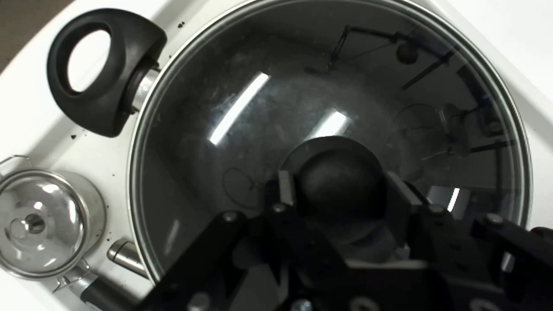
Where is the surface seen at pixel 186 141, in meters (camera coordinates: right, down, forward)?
(-0.057, -0.009, 0.200)

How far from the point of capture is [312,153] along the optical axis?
0.535ft

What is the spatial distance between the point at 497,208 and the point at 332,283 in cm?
16.7

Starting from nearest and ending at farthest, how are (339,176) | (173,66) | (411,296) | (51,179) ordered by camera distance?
(411,296) → (339,176) → (173,66) → (51,179)

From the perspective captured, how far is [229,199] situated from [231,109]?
5.7cm

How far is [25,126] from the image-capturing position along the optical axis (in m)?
0.320

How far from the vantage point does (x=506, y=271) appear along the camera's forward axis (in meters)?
0.117

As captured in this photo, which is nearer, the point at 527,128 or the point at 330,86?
the point at 330,86

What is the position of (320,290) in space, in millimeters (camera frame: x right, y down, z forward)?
(11, 34, 79)

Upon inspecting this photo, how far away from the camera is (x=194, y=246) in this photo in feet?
0.334

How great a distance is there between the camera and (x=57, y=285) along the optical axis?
297 mm

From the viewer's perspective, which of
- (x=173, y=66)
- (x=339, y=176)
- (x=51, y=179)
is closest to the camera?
(x=339, y=176)

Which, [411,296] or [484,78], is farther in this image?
[484,78]

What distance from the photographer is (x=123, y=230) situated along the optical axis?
1.057 ft

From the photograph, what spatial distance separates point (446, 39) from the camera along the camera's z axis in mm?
197

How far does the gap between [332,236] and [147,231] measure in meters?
0.109

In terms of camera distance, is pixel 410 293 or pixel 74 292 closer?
pixel 410 293

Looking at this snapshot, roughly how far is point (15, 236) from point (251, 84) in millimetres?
249

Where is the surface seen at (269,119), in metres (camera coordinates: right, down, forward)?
(-0.004, -0.023, 0.198)

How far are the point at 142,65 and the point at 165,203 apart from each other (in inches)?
3.70

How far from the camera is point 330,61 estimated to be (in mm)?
202

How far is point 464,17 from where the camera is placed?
0.301 metres

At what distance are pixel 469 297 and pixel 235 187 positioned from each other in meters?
0.144
